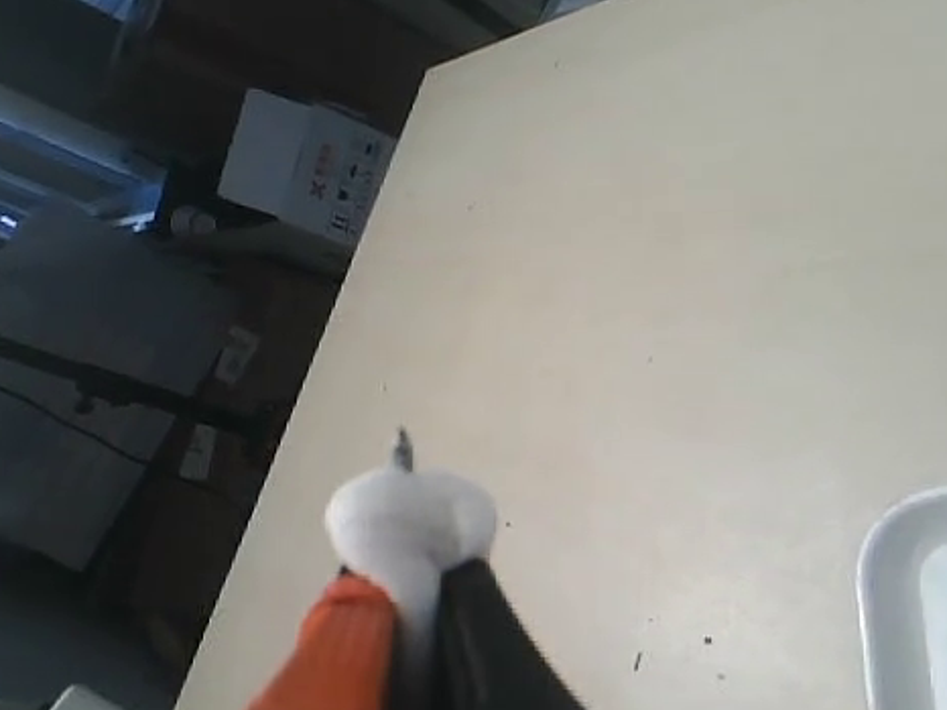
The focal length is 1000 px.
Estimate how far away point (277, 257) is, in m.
1.840
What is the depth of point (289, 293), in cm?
198.9
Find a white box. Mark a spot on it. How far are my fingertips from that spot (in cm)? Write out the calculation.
Where the fingertips would meet: pixel (417, 629), depth ≈ 12.0 cm
White box: pixel (305, 163), depth ≈ 165.6 cm
Forward = object depth - fingertip depth = 165.6 - 12.0 = 153.6 cm
Right of the fingertips ≈ -19.1 cm
Down from the fingertips ≈ -36.2 cm
Distance = √(forward² + right² + down²) = √(153.6² + (-19.1)² + (-36.2)²) = 159.0 cm
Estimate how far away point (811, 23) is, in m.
0.515
